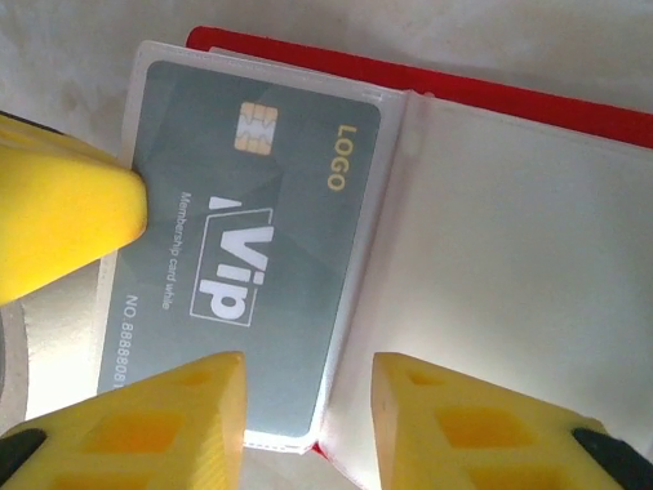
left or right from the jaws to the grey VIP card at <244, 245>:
left
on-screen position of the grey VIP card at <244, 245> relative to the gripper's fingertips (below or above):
above
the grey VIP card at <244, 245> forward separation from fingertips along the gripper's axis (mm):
31
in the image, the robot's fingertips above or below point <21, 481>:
above
